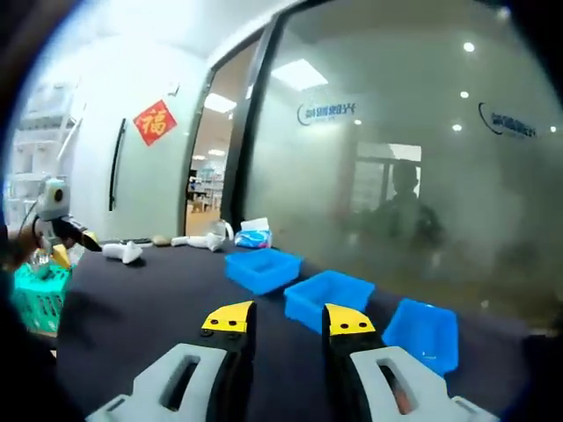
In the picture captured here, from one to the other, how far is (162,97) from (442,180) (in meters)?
1.990

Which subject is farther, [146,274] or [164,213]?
[164,213]

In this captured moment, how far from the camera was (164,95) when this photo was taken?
1.125m

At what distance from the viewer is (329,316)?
89mm

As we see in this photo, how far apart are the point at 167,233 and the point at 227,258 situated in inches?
56.87

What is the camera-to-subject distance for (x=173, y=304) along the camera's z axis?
0.843 feet

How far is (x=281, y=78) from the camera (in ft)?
2.352

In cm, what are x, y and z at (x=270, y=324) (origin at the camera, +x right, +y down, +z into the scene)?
(-3.3, 17.8, 27.1)

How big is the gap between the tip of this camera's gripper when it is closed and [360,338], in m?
0.065

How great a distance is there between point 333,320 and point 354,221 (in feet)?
1.550

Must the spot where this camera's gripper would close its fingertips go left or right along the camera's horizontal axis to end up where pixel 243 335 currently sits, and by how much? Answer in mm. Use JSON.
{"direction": "left", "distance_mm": 32}

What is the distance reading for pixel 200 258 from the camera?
489mm

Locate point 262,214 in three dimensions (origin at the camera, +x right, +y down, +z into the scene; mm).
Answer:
(-119, -9, 797)

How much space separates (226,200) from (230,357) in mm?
884

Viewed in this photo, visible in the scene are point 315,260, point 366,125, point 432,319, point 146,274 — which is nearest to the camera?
point 432,319

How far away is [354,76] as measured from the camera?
1.594ft

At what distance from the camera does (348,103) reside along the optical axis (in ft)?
1.684

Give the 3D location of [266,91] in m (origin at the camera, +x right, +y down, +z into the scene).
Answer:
(-0.123, -0.638, 0.789)

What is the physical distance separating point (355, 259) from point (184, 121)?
69.02 inches

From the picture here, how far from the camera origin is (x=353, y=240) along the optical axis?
0.527 metres

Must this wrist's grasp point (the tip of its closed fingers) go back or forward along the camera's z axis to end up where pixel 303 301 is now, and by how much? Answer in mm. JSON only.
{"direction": "forward", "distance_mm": 146}

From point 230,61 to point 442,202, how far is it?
190.8 cm

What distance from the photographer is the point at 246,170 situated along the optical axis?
865 millimetres

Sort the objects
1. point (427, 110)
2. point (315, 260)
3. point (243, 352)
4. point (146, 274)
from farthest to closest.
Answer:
point (315, 260), point (427, 110), point (146, 274), point (243, 352)

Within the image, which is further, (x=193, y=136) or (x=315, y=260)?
(x=193, y=136)

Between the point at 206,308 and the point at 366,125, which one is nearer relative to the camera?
the point at 206,308

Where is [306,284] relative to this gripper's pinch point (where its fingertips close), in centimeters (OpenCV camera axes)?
(2.0, 7.5, 21.7)
